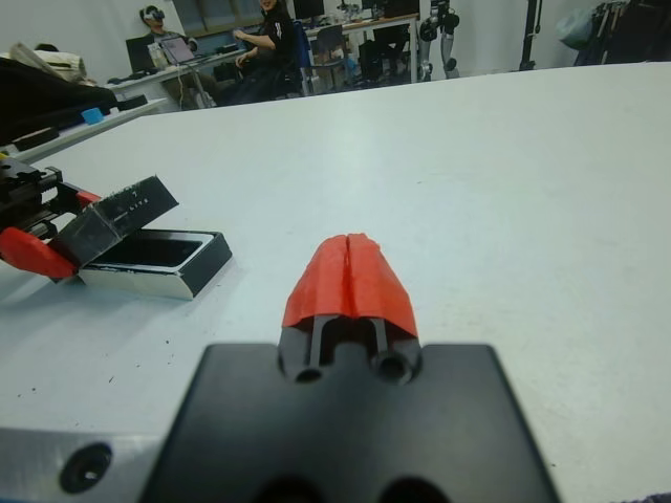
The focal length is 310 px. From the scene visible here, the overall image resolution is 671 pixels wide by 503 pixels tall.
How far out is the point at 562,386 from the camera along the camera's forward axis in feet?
0.403

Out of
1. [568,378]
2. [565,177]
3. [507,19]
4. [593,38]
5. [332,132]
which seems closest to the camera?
[568,378]

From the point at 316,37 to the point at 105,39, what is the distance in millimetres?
1887

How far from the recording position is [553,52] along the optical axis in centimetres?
253.3

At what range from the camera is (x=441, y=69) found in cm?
289.4

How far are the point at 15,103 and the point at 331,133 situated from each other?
3.531 ft

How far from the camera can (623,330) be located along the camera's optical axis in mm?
138

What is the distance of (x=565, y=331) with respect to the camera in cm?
14.3

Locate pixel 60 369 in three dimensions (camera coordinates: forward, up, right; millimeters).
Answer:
(175, -56, -163)

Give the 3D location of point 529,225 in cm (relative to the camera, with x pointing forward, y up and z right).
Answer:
(21.5, 3.2, 12.7)

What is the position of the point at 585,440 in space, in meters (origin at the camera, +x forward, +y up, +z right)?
(0.106, -0.058, 0.083)

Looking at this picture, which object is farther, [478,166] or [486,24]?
[486,24]

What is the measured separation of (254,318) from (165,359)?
1.99 inches

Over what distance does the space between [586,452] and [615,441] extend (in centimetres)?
1.2

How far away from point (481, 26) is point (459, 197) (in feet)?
11.414

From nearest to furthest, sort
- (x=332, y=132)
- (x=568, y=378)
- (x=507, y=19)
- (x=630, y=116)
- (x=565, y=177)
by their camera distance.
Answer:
(x=568, y=378), (x=565, y=177), (x=630, y=116), (x=332, y=132), (x=507, y=19)

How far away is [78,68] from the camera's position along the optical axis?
1208mm

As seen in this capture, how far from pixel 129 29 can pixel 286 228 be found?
3986mm

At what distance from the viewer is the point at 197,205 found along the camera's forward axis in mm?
333

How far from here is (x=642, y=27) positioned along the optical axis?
4.797ft

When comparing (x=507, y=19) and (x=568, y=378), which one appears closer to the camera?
(x=568, y=378)

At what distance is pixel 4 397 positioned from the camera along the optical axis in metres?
0.164

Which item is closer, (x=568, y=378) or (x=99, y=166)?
(x=568, y=378)
